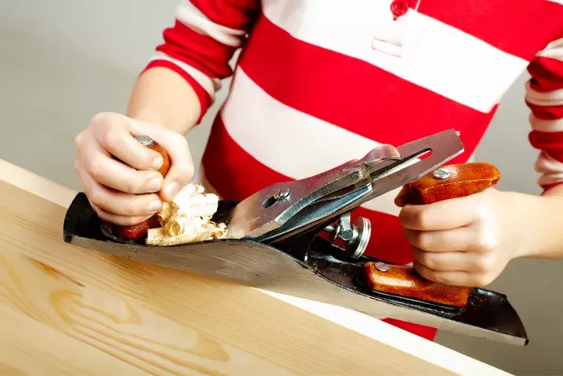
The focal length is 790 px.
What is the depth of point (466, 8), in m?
0.623
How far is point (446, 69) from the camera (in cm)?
64.3
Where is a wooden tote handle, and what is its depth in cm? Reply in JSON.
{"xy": [423, 196], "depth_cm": 58.8}
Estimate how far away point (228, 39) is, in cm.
69.4
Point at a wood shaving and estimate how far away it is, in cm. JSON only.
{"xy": [187, 219], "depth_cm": 57.6}
